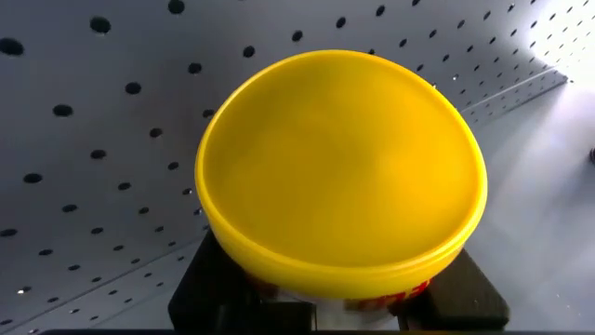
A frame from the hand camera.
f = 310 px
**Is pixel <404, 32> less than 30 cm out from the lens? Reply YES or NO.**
YES

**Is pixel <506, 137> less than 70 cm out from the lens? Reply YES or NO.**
YES

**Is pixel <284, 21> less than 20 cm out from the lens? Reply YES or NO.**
YES

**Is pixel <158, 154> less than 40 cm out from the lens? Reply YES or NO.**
YES

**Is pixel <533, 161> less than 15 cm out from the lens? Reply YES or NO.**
NO

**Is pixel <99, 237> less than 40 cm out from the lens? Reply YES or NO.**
YES

